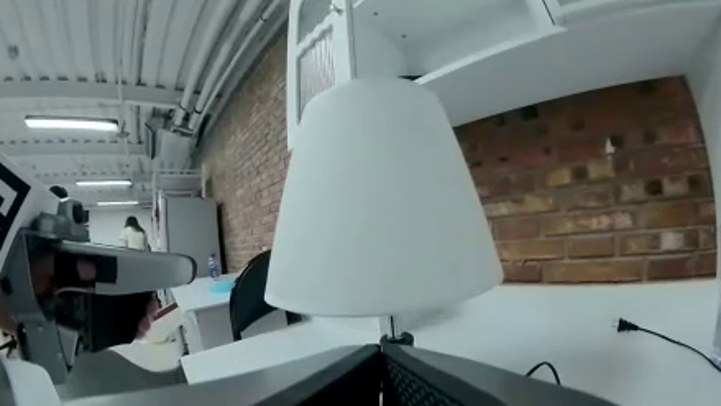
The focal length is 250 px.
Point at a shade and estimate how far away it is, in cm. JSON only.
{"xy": [381, 230], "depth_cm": 15.0}
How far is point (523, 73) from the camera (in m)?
0.373
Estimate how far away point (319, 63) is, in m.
0.594
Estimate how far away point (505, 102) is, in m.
0.490
